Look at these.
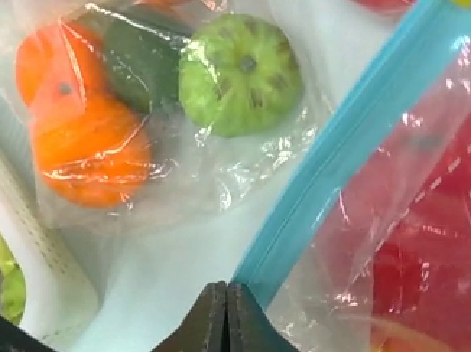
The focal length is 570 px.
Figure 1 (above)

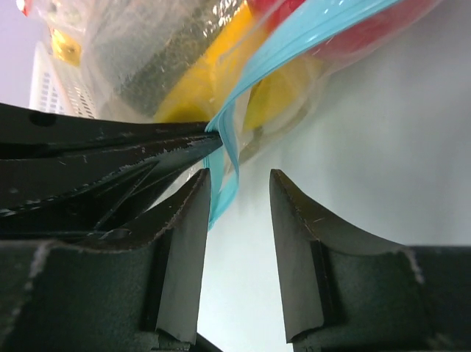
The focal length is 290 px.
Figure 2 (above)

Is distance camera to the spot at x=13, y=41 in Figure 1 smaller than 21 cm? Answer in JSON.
{"value": false}
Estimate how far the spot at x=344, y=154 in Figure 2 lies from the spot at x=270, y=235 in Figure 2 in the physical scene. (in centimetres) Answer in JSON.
{"value_cm": 8.7}
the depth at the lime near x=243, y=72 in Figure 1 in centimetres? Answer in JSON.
{"value_cm": 32.6}
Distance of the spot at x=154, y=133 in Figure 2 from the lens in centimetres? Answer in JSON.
{"value_cm": 15.0}
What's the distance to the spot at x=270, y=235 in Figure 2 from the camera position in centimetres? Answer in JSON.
{"value_cm": 23.3}
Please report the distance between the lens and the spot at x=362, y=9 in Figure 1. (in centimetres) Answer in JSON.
{"value_cm": 36.2}
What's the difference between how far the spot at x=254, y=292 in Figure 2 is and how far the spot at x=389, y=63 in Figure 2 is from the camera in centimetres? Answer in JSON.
{"value_cm": 5.9}
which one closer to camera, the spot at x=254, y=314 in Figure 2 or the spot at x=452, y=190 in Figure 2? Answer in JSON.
{"value": "spot at x=452, y=190 in Figure 2"}
